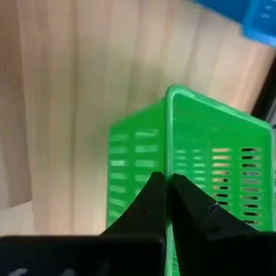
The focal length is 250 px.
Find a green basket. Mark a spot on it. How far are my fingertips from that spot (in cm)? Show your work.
Where the fingertips would meet: pixel (169, 182), depth ≈ 10.9 cm
Green basket: pixel (192, 153), depth ≈ 18.9 cm
Ahead = object depth - fingertip depth = 18.9 - 10.9 = 8.0 cm
Right of the fingertips ≈ 2.6 cm
Down from the fingertips ≈ -0.8 cm
Straight-line distance = sqrt(ahead^2 + right^2 + down^2) = sqrt(8.0^2 + 2.6^2 + (-0.8)^2) = 8.4 cm
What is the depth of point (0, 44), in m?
0.104
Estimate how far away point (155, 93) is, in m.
0.176
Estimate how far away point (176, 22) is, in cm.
15.8
